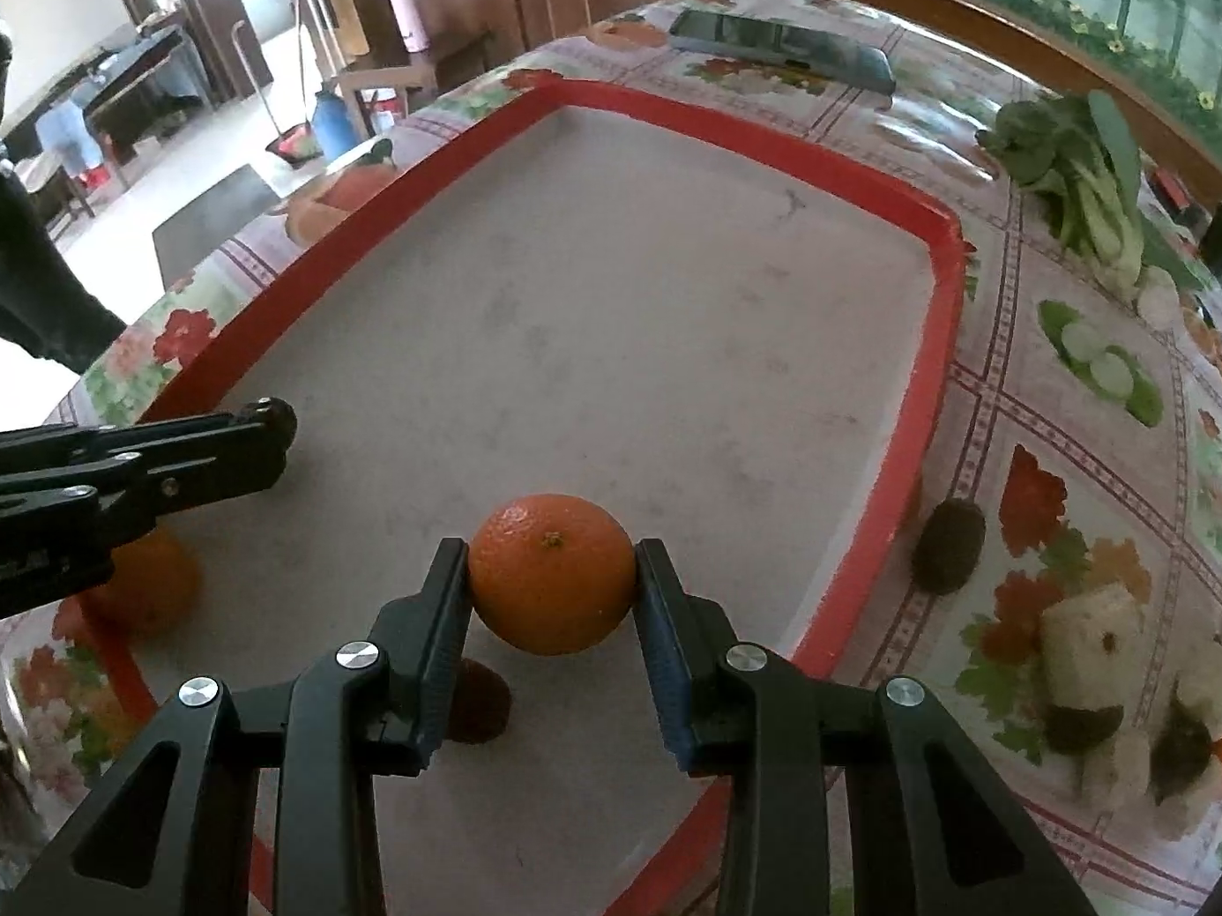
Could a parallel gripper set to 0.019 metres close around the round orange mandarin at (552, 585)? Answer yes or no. no
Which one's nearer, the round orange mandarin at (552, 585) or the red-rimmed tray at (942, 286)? the round orange mandarin
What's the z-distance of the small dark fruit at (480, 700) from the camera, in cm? 10.9 centimetres
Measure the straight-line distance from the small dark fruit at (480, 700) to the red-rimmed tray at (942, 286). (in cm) 19.0 centimetres
